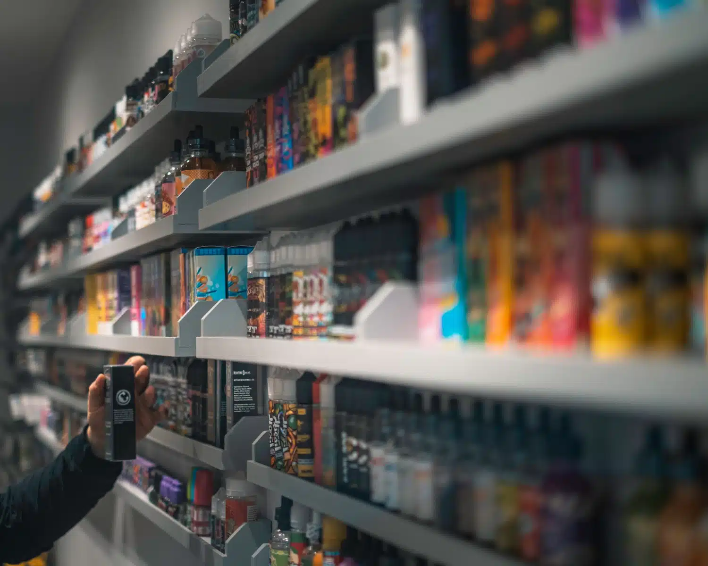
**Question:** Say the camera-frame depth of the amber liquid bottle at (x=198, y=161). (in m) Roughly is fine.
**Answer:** 2.04 m.

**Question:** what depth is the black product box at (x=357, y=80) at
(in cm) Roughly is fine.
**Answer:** The depth is 150 cm.

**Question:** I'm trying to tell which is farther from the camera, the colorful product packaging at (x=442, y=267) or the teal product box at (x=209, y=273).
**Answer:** That's the teal product box.

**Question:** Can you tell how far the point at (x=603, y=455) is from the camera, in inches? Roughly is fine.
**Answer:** 53 in or so.

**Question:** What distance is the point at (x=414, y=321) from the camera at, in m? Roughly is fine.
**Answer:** That's 1.40 m.

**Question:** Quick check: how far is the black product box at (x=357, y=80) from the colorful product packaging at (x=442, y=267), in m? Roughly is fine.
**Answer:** Looks like 0.27 m.

